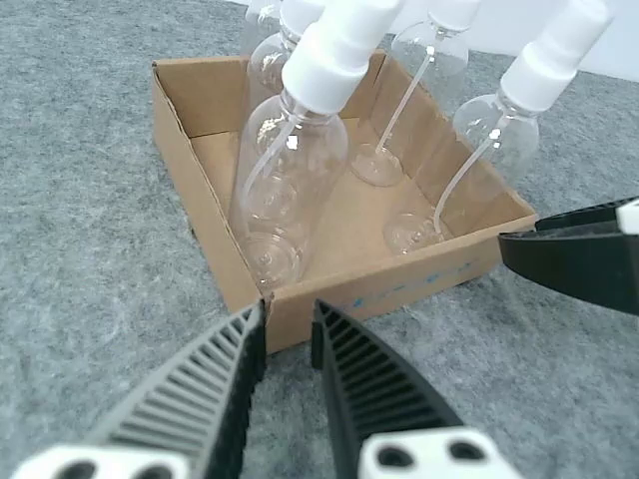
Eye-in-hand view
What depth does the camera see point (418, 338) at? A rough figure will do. 9 in.
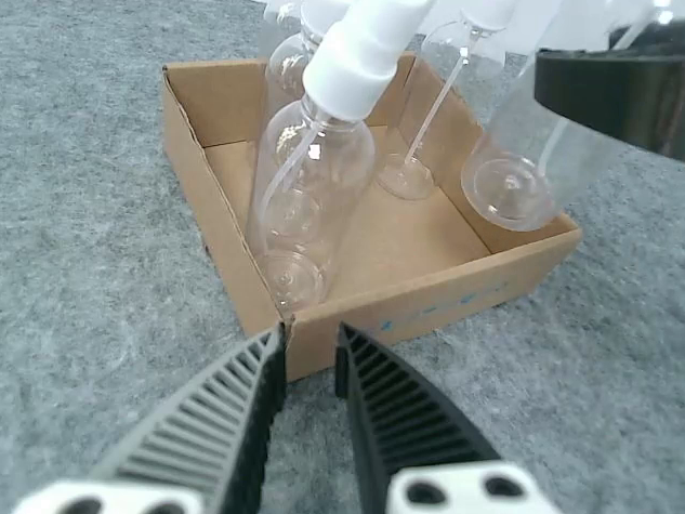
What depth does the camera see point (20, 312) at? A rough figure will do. 7 in.
